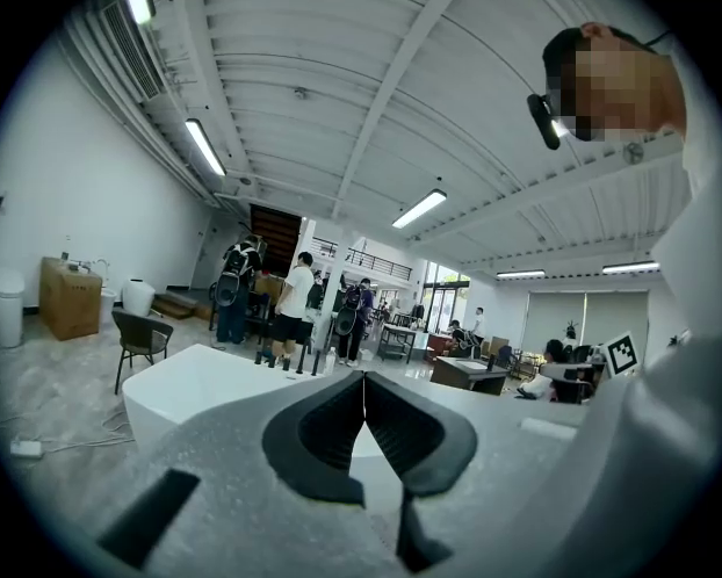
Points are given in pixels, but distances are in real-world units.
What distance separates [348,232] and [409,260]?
231.0cm

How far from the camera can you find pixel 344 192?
7.933 feet

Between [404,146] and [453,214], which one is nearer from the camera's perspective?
[404,146]

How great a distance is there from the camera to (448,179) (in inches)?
71.59

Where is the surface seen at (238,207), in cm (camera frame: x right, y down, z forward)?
(-297.4, -197.7, 351.1)

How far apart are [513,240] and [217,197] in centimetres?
611.6

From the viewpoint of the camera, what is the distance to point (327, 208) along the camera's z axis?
10.967ft

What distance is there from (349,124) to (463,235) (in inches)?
105.59

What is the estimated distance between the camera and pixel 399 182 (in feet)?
7.067

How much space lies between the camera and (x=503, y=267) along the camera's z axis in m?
3.361

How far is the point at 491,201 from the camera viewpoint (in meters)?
1.894

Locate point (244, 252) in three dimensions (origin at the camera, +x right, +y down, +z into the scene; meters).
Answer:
(-1.722, -0.535, 2.283)

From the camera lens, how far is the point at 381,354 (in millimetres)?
3743

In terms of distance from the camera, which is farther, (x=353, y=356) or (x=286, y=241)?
(x=286, y=241)

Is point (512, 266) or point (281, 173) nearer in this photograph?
point (281, 173)

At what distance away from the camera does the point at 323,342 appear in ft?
10.879

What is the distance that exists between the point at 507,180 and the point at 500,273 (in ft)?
8.805
